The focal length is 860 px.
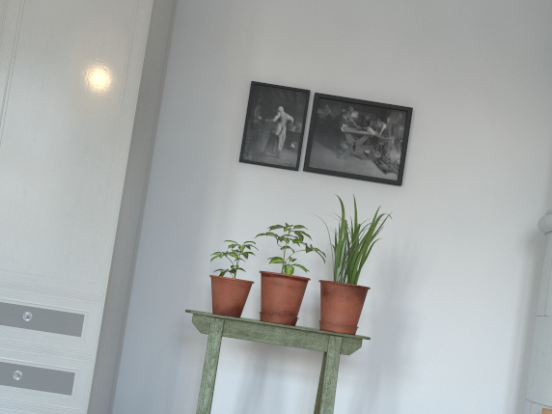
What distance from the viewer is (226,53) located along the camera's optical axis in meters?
3.63

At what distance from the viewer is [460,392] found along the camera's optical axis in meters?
3.52

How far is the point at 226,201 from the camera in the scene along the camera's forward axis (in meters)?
3.56

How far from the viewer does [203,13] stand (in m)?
3.64

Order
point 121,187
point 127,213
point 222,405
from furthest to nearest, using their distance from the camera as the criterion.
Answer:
1. point 222,405
2. point 127,213
3. point 121,187

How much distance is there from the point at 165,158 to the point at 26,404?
48.8 inches

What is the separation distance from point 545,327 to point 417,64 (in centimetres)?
124

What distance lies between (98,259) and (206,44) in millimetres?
1230

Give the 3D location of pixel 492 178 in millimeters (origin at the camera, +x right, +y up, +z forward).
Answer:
(911, 120, 3619)

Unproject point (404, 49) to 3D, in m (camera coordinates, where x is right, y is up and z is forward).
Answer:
(0.54, 0.66, 3.66)

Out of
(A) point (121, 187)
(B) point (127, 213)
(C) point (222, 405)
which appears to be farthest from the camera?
(C) point (222, 405)

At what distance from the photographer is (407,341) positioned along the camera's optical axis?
3536 mm

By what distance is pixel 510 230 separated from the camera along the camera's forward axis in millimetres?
3599

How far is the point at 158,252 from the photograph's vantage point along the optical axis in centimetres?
353

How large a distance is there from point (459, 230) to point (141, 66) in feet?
5.02

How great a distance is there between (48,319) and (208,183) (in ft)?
3.41

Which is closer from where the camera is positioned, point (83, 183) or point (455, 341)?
point (83, 183)

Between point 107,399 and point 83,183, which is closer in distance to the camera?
point 83,183

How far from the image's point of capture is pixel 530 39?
3684mm

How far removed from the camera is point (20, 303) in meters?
2.76

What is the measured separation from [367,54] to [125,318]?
1.49 meters

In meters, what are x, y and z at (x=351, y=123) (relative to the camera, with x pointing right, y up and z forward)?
(0.32, 0.35, 3.60)

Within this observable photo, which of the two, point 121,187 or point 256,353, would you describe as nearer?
point 121,187
